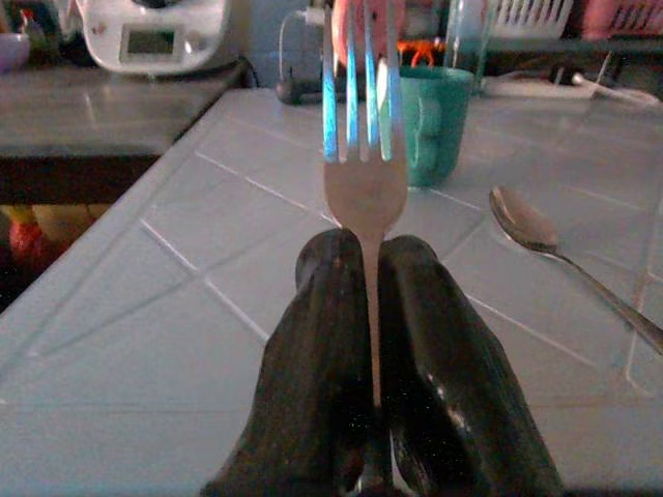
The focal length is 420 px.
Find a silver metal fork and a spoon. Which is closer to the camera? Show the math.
Silver metal fork: at (365, 191), depth: about 11.0 cm
Spoon: at (521, 222), depth: about 29.0 cm
Depths: 11.0 < 29.0
Closer to the camera: silver metal fork
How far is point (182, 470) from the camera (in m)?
0.15
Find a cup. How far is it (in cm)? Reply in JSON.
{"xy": [436, 92], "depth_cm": 29.8}
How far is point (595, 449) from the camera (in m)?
0.16
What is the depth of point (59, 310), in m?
0.23
